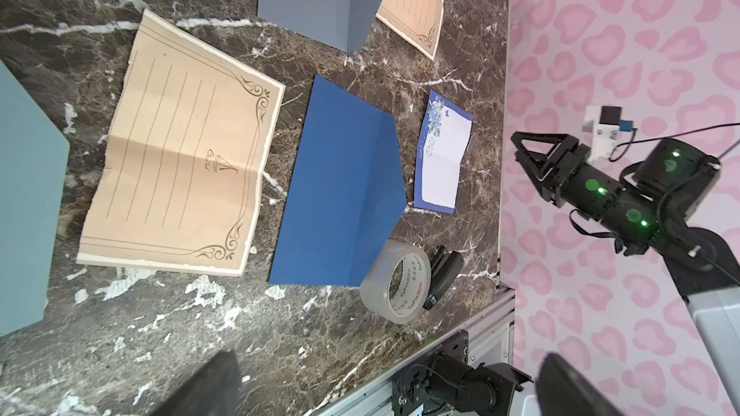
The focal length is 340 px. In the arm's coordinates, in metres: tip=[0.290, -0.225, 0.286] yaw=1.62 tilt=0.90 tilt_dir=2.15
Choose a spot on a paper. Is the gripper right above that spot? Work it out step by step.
Paper: pixel (173, 213)
Going straight down, the gripper lands at: (151, 235)
Gap right in the picture ≈ 0.017 m
Gap up in the picture ≈ 0.014 m
Picture right, in the arm's axes = (cos(yaw), sin(yaw)) = (cos(1.62), sin(1.62)) = (-0.049, 0.999)
Picture up, in the arm's axes = (-sin(yaw), cos(yaw)) = (-0.999, -0.049)
Move = gap right × picture right + gap up × picture up = 0.017 × (-0.049, 0.999) + 0.014 × (-0.999, -0.049) = (-0.015, 0.016) m
Goal = tip + move = (0.290, -0.225) + (-0.015, 0.016) = (0.275, -0.209) m
Distance to move = √((-0.015)² + 0.016²) = 0.022 m
Lined up (within 0.02 m)? 0.022 ≥ 0.02, so no
